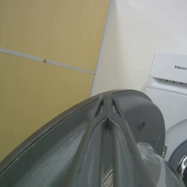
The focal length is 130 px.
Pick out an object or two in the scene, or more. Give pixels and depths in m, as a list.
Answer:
- yellow wall panel (9, 78): 0.577 m

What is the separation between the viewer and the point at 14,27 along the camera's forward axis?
1.716 ft

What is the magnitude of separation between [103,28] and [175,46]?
543 millimetres

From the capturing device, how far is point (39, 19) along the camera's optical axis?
0.59m

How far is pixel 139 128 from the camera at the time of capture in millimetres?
191

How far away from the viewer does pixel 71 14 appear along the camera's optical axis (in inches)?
27.72

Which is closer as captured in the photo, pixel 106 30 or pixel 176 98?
pixel 176 98

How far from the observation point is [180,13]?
0.70 metres

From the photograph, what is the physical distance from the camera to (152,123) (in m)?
0.22

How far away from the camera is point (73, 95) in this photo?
947 mm

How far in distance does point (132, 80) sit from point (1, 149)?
0.83 meters

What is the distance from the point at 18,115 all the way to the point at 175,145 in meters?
0.69

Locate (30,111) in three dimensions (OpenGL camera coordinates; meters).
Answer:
(-0.327, -0.093, -0.705)

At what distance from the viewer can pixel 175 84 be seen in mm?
366

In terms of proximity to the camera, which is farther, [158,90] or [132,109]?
[158,90]

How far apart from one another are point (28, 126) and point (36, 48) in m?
0.41

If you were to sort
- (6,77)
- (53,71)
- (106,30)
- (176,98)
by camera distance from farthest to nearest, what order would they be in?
(106,30)
(53,71)
(6,77)
(176,98)

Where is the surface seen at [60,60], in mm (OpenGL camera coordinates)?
(-191, 192, -752)
